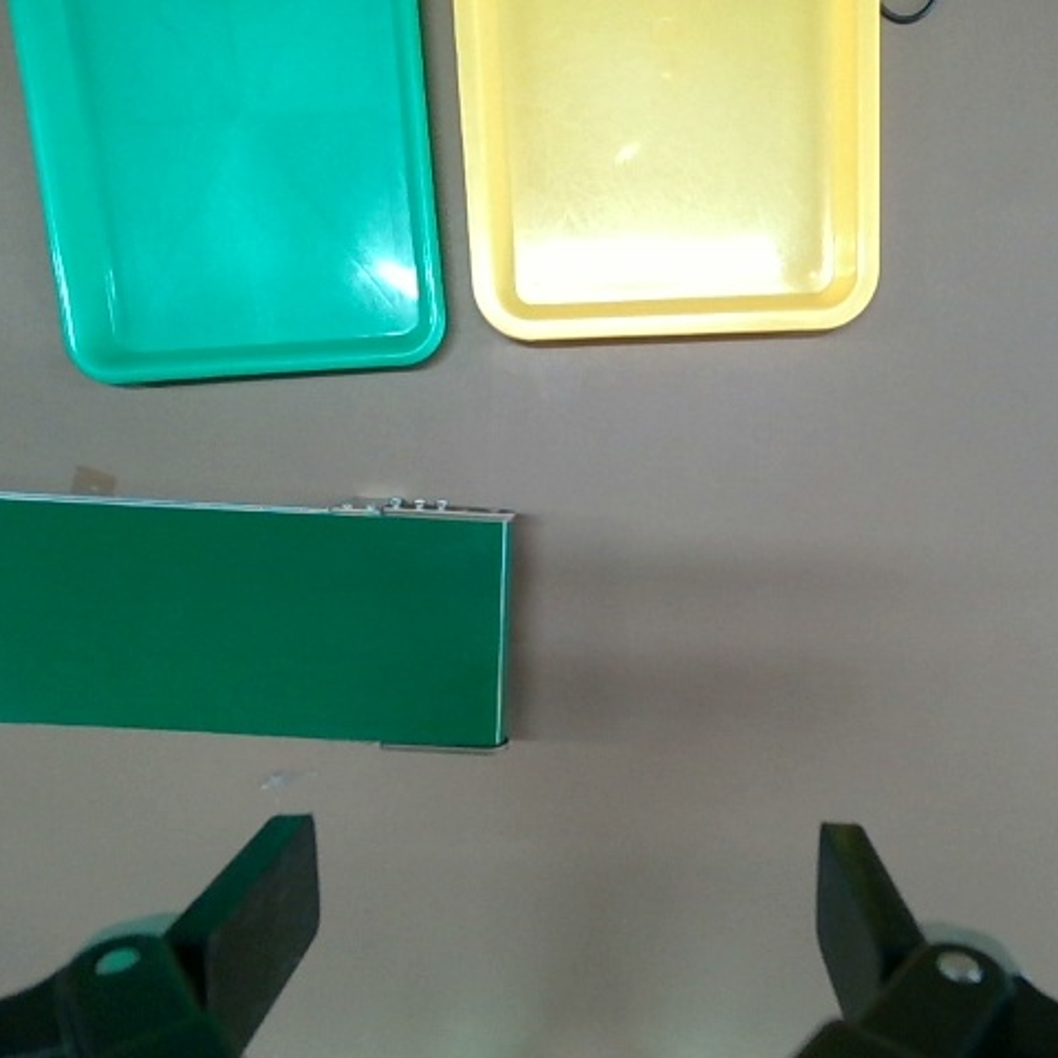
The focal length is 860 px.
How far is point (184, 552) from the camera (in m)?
0.537
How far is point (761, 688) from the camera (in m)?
0.624
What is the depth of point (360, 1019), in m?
0.665
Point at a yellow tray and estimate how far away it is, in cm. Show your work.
Position in the image: (673, 155)
Opposite edges: (466, 169), (878, 169)
Span in the image = 878 - 466 = 412 px
True span: about 26.5 cm
Distance from the camera = focal length * true span / span in the image = 860 * 26.5 / 412 = 55.3 cm
